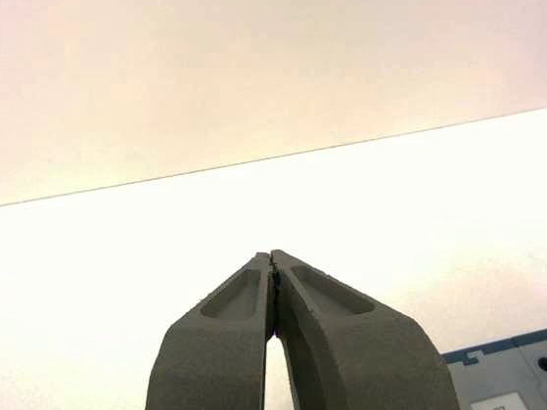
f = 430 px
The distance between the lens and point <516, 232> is 25 inches.
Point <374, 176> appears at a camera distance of 27 inches.
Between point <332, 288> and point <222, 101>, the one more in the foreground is point <332, 288>.
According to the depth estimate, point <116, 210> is 24 inches from the camera.
